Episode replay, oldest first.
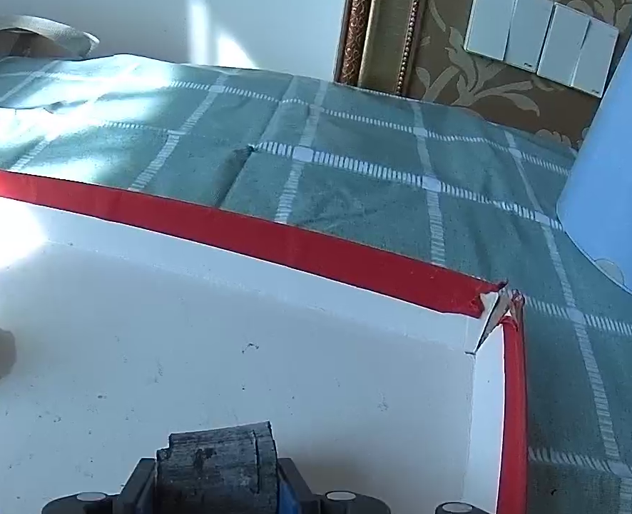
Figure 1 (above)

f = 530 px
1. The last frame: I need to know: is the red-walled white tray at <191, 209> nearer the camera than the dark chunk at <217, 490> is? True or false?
false
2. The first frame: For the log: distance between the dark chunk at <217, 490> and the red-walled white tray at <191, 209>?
I'd say 5.6 in.
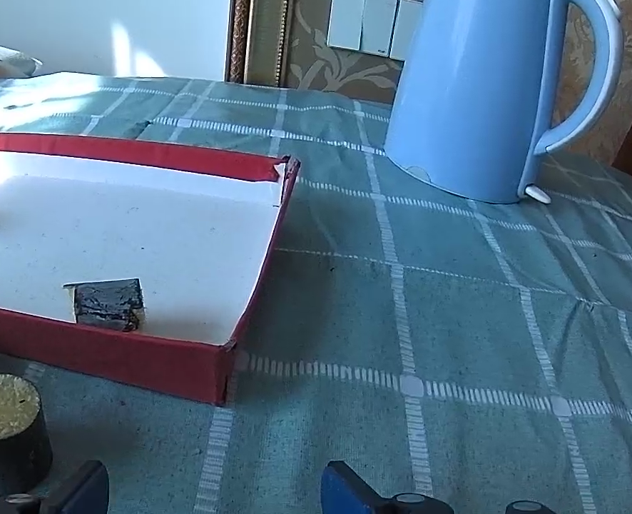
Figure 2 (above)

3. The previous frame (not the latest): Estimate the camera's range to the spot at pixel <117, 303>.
Approximately 8.6 in.
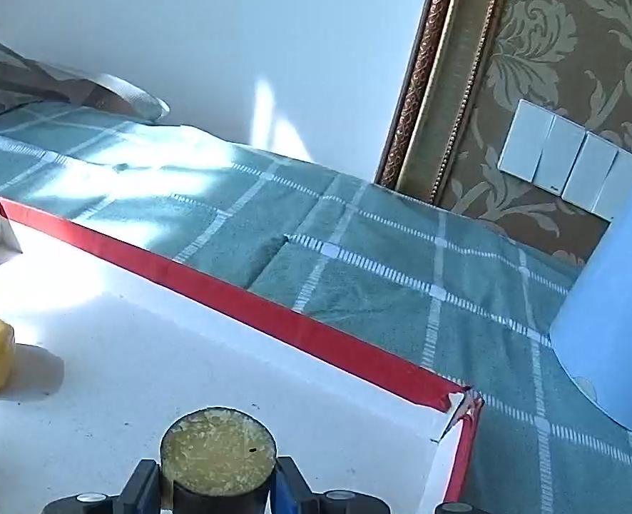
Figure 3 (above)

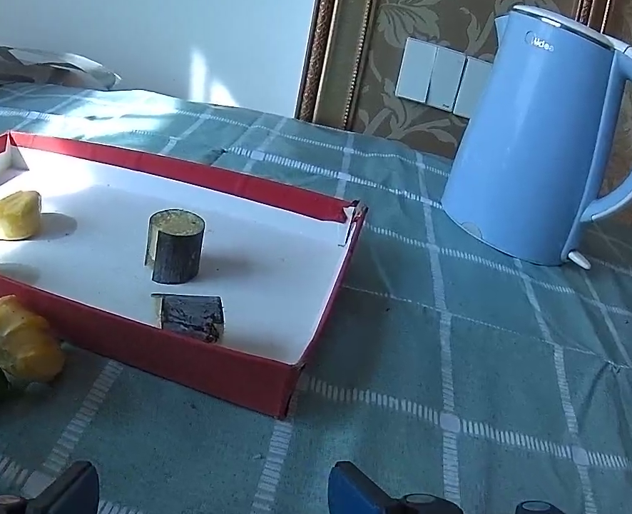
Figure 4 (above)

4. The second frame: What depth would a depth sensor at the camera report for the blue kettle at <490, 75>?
It's roughly 16.9 in from the lens.
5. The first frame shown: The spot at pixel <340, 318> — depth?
Roughly 9.1 in.
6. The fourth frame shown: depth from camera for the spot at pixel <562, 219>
It's roughly 18.8 in from the lens.
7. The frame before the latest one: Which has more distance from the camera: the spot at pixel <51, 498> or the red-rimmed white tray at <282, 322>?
Probably the red-rimmed white tray at <282, 322>.
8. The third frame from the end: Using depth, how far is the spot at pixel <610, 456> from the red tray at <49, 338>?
Looks like 11.2 in.
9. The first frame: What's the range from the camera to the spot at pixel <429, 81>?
Depth: 22.4 in.
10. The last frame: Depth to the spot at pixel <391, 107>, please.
29.8 in from the camera.
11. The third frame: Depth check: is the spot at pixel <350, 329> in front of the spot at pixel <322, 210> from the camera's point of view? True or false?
true
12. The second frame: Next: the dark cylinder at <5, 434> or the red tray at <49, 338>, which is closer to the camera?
Going with the dark cylinder.
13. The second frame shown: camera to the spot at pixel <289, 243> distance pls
Somewhere near 13.5 in.
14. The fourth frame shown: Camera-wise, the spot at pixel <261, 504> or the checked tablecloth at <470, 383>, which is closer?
The nearer one is the spot at pixel <261, 504>.
